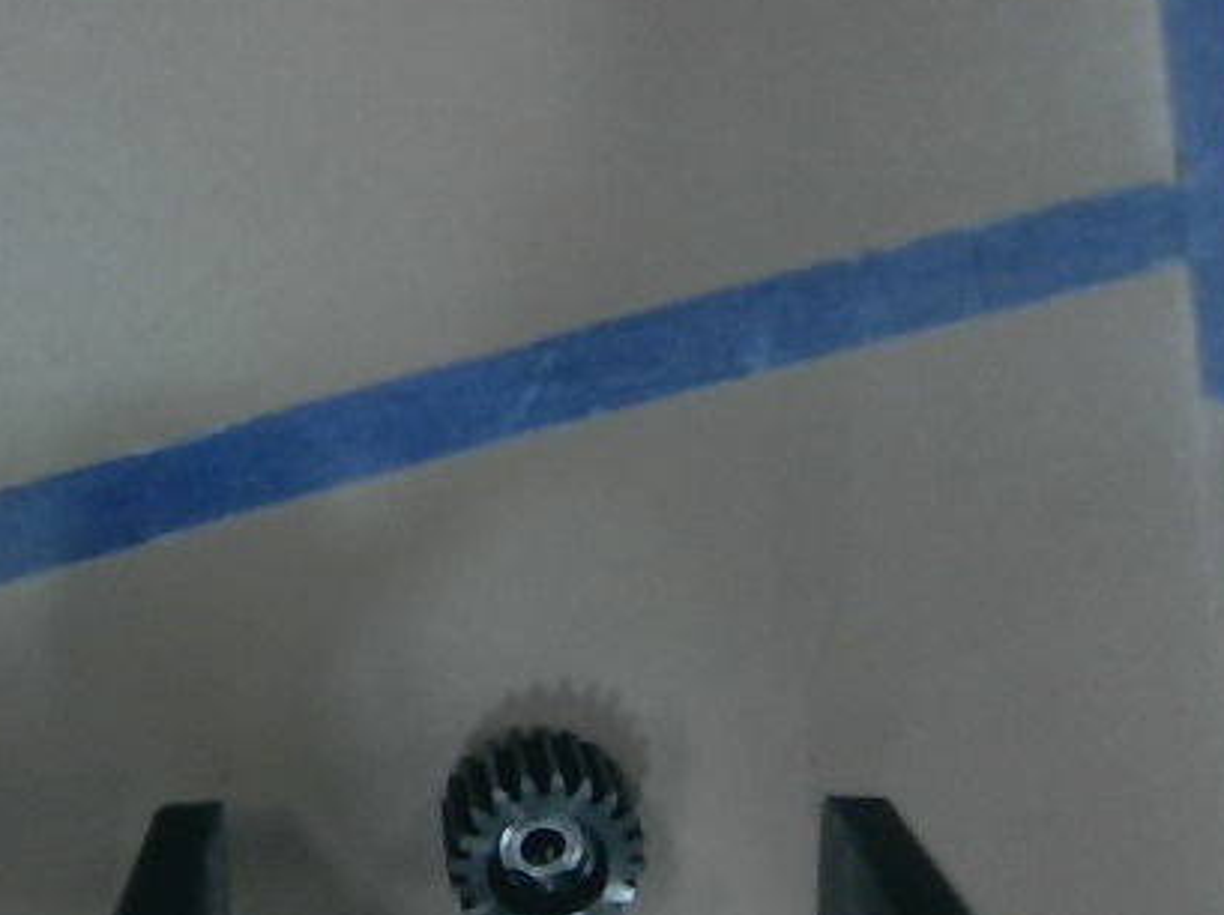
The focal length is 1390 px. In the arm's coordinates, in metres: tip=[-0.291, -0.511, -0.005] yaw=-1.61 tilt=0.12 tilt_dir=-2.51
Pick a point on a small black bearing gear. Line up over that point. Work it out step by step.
Small black bearing gear: at (540, 823)
Spot straight below the gripper: (519, 864)
Offset right in the picture ≈ 0.002 m
Offset up in the picture ≈ 0.008 m
Picture right, in the arm's axes = (cos(yaw), sin(yaw)) = (cos(-1.61), sin(-1.61)) = (-0.039, -0.999)
Picture up, in the arm's axes = (-sin(yaw), cos(yaw)) = (0.999, -0.039)
Move = offset right · picture right + offset up · picture up = 0.002 · (-0.039, -0.999) + 0.008 · (0.999, -0.039) = (0.008, -0.002) m
Goal = tip + move = (-0.291, -0.511) + (0.008, -0.002) = (-0.283, -0.513) m
Length of the move = √(0.008² + (-0.002)²) = 0.008 m
Lined up before the move (within 0.02 m)? 0.008 < 0.02, so yes
